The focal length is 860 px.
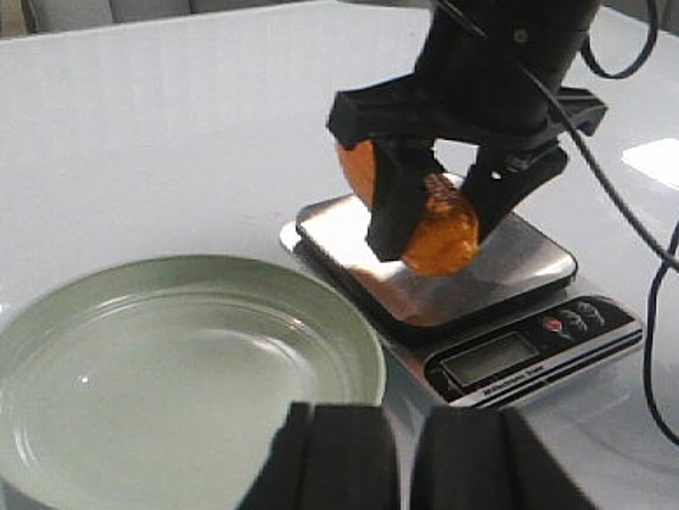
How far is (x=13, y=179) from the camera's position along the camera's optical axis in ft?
2.10

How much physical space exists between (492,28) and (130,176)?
14.33 inches

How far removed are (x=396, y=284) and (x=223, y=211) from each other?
18.1 cm

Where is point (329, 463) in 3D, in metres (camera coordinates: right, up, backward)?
(-0.001, -0.023, -0.095)

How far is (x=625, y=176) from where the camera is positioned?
69.5 centimetres

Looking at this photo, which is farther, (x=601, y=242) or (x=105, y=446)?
(x=601, y=242)

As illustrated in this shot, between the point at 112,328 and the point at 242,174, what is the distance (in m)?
0.21

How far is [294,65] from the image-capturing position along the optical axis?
84.6 centimetres

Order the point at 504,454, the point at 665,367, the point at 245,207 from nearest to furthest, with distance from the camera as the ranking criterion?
the point at 504,454
the point at 665,367
the point at 245,207

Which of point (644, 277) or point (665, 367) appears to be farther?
point (644, 277)

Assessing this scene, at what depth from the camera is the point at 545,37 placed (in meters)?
0.36

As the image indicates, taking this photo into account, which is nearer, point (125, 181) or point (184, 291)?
point (184, 291)

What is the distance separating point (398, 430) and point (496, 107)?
172 mm

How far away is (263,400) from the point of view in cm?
44.7

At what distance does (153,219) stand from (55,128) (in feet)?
0.53

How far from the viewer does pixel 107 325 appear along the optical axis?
48.6cm

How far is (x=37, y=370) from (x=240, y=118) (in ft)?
1.15

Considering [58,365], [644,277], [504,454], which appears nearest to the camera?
[504,454]

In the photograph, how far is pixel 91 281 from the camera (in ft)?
1.62

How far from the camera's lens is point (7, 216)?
0.60m

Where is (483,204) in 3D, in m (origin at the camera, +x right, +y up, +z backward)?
(0.074, 0.026, -0.437)

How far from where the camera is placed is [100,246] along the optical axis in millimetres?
573

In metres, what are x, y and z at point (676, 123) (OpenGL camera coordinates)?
(0.315, 0.123, -0.784)
